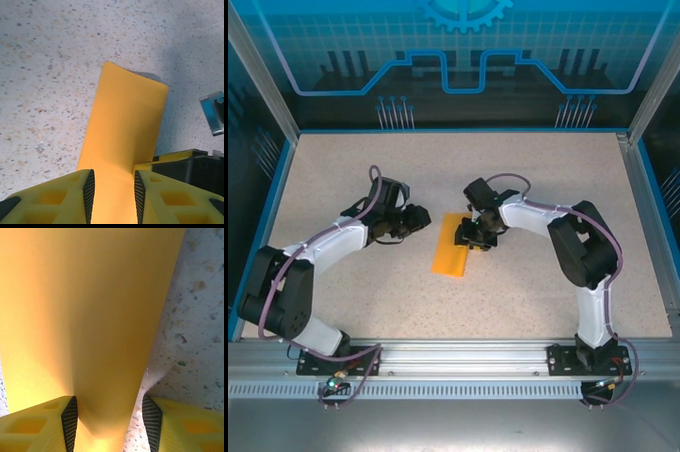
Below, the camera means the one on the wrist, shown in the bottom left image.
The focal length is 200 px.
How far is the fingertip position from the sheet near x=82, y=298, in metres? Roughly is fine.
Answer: Roughly 0.05 m
